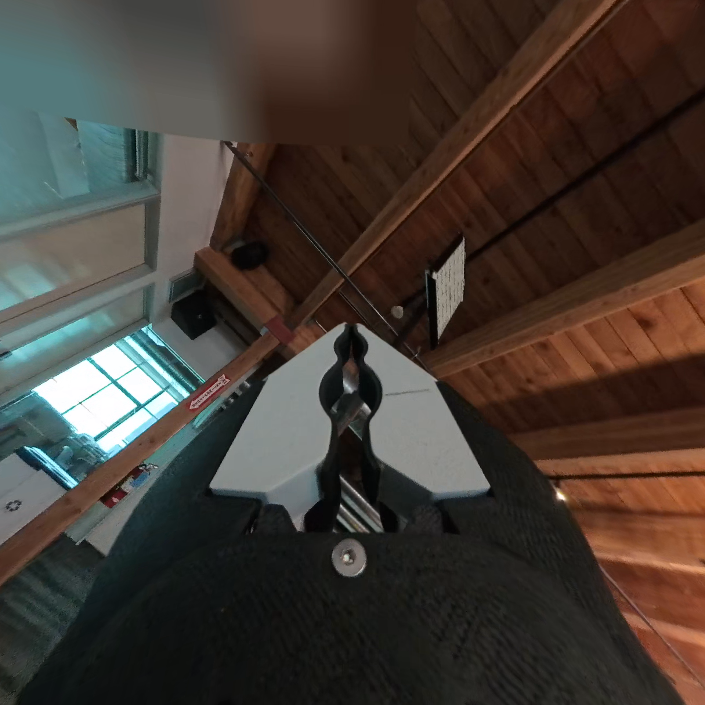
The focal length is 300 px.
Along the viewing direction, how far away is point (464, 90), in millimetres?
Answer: 1719
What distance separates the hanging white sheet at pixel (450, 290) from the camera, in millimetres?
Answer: 868
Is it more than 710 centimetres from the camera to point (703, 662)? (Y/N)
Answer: N
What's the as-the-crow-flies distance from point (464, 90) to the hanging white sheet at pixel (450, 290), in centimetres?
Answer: 162.6
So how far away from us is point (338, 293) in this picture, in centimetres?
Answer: 315.1
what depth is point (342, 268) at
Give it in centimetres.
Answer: 251.2
